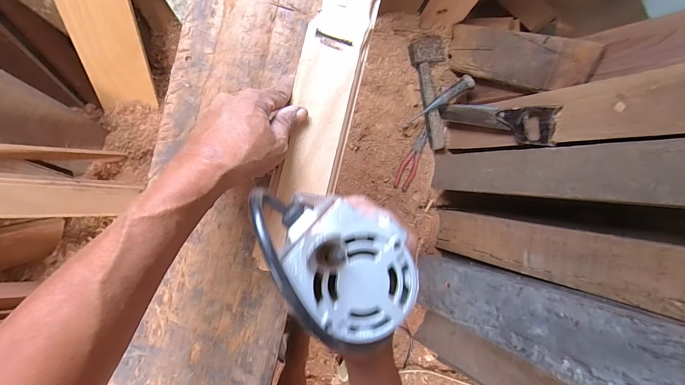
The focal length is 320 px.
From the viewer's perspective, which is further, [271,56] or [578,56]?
[578,56]

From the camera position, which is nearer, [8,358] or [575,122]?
[8,358]

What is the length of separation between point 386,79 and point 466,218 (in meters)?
0.472

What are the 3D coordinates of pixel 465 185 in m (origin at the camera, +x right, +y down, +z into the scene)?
(0.335, -0.018, 0.872)

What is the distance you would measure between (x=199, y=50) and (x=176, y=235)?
0.229 m

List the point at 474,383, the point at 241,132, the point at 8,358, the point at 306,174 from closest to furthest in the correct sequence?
the point at 8,358
the point at 241,132
the point at 306,174
the point at 474,383

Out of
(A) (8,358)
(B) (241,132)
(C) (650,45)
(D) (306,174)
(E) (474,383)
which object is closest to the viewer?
(A) (8,358)

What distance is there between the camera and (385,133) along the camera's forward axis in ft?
3.235

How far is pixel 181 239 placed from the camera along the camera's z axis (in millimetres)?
255

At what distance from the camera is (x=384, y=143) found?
0.991m

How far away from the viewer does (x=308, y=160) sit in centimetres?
34.3

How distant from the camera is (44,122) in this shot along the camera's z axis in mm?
575

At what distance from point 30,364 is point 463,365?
0.918 meters

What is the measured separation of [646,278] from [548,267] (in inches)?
6.31

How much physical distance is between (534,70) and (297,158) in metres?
0.751

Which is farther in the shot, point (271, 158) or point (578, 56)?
point (578, 56)

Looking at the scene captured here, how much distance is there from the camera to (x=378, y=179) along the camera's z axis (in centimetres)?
100.2

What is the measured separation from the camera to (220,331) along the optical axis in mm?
365

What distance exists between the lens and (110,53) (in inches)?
24.28

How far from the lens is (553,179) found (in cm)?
67.1

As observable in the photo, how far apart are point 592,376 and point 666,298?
0.180 meters

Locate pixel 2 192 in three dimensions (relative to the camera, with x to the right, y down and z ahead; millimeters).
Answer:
(-529, 0, 498)

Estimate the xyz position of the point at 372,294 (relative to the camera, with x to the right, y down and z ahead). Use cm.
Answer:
(1.7, 5.8, 18.2)
